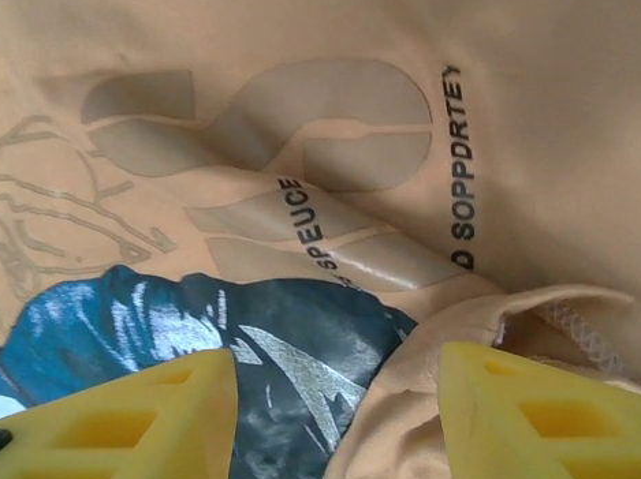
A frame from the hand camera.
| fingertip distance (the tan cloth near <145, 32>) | 118 millimetres |
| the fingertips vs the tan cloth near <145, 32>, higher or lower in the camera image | lower |
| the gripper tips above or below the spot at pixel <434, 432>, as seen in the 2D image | above |
